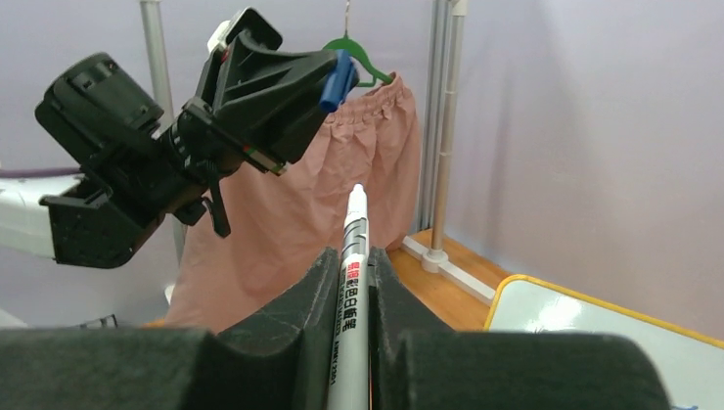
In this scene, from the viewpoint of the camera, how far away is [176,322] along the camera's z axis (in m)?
0.554

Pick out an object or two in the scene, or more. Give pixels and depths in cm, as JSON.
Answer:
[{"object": "white marker", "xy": [350, 298], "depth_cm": 11.8}]

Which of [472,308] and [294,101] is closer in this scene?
[294,101]

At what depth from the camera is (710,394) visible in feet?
1.138

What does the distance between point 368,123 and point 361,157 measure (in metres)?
0.055

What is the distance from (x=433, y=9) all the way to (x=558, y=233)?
53.9 centimetres

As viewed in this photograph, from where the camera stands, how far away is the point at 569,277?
79.4cm

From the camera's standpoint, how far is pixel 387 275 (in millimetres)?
116

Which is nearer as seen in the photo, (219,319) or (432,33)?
(219,319)

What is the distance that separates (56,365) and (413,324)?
6.1 cm

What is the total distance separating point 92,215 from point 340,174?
1.258 feet

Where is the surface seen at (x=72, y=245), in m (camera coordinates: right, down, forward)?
(-0.232, 0.032, 0.340)

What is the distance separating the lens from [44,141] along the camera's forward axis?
2.009 feet

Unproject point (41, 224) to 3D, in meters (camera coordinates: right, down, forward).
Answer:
(-0.253, 0.015, 0.335)

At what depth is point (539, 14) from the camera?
2.411 ft

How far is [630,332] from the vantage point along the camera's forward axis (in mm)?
387

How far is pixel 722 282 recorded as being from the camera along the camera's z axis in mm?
588

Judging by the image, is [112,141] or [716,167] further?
[716,167]
